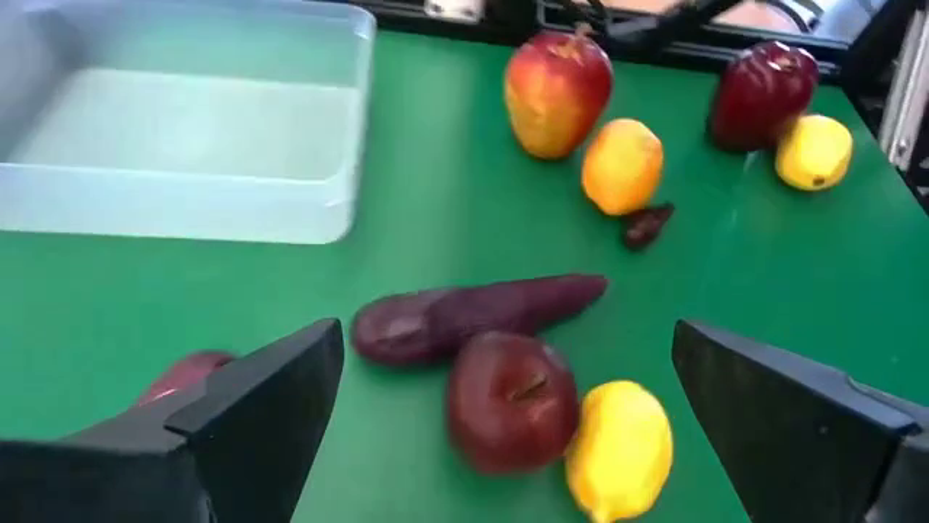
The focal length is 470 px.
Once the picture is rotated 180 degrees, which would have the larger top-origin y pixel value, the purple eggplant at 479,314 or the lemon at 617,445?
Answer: the purple eggplant
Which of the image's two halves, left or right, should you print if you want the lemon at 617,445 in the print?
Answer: right
